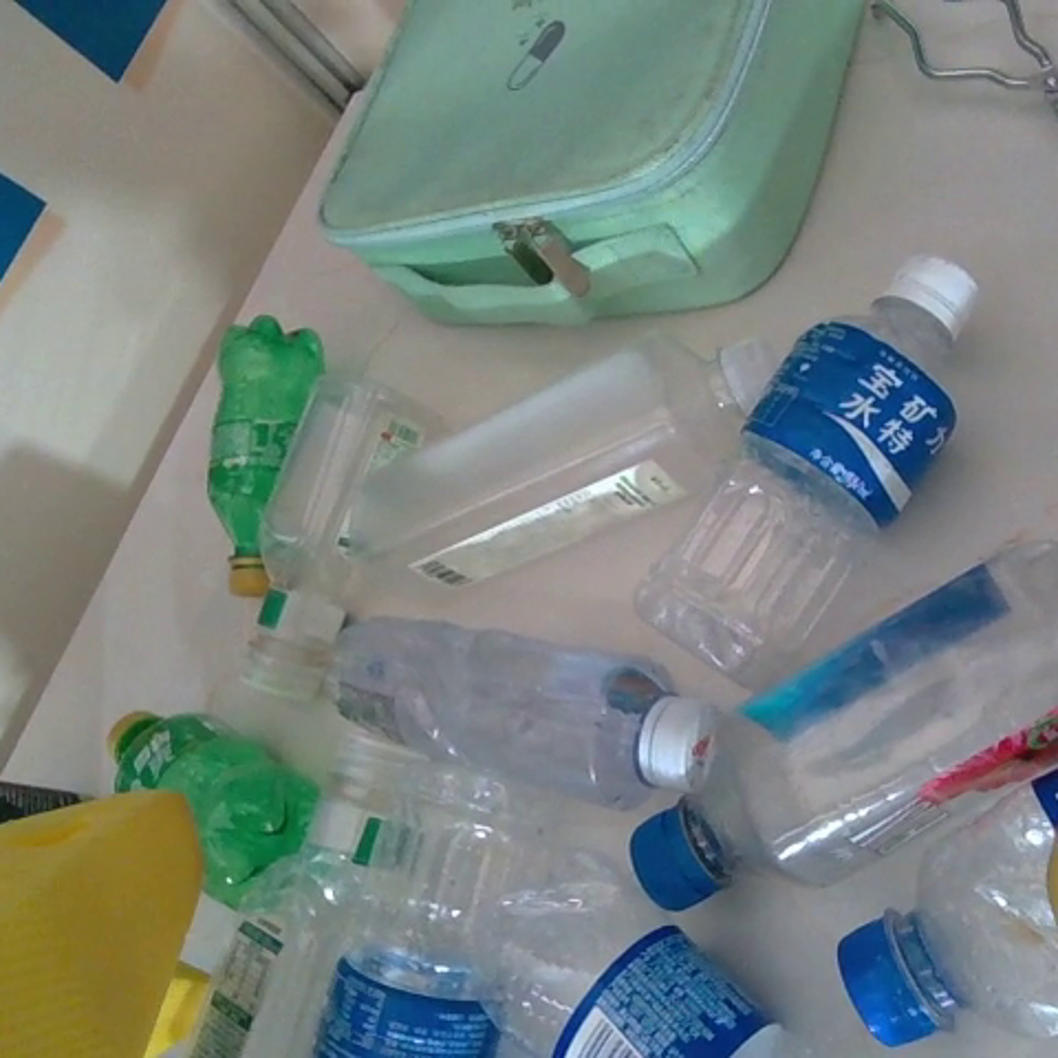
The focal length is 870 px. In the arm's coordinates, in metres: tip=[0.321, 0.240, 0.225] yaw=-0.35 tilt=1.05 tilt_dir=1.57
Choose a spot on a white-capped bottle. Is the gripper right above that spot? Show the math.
White-capped bottle: at (849, 428)
Going straight down, the gripper lands at: (956, 924)
Offset right in the picture ≈ -0.006 m
Offset up in the picture ≈ 0.144 m
Picture right, in the arm's axes = (cos(yaw), sin(yaw)) = (cos(-0.35), sin(-0.35)) = (0.939, -0.343)
Picture up, in the arm's axes = (-sin(yaw), cos(yaw)) = (0.343, 0.939)
Move = offset right × picture right + offset up × picture up = -0.006 × (0.939, -0.343) + 0.144 × (0.343, 0.939) = (0.044, 0.137) m
New position = tip + move = (0.321, 0.240) + (0.044, 0.137) = (0.365, 0.377) m
Distance to move = √(0.044² + 0.137²) = 0.144 m
Lined up (within 0.02 m)? 0.144 ≥ 0.02, so no
